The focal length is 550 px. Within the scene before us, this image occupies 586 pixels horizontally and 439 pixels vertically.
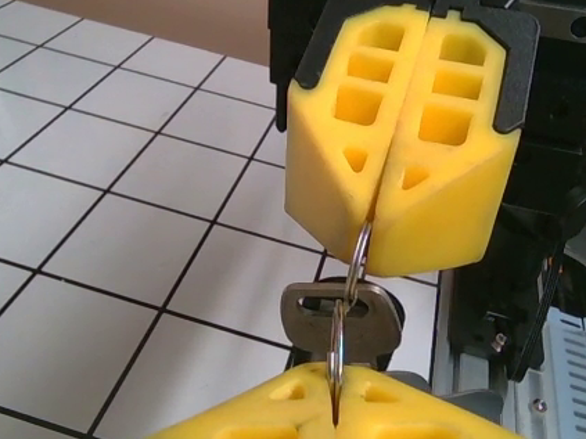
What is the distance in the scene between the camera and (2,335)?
0.376 m

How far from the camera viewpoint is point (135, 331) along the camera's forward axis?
0.391m

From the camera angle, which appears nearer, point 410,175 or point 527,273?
point 410,175

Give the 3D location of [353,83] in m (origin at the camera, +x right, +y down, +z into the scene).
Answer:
(0.013, -0.030, 0.118)

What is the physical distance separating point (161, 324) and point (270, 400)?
0.334 meters

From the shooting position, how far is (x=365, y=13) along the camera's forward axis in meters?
0.132

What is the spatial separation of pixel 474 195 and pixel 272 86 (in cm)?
57.7

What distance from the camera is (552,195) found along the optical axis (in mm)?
168

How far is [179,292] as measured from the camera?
0.420 m

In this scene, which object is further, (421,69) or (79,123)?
(79,123)

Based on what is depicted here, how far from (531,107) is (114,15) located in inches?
29.34

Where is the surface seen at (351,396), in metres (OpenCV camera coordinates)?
(0.008, 0.025, 0.080)

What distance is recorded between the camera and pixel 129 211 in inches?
18.75

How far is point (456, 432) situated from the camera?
7.0 cm

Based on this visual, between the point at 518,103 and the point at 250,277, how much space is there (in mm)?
345

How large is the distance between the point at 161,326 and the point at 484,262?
0.254 meters

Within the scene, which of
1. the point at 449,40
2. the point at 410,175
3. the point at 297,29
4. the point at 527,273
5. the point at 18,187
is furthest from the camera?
the point at 18,187

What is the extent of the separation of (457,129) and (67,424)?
0.315 m

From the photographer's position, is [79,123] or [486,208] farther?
[79,123]

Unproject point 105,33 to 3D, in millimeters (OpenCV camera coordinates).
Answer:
(-239, -238, 703)

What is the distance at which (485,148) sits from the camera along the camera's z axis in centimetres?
10.6

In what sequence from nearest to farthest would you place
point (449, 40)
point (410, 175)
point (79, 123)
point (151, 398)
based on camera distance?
point (410, 175) < point (449, 40) < point (151, 398) < point (79, 123)

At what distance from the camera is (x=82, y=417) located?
0.343 meters
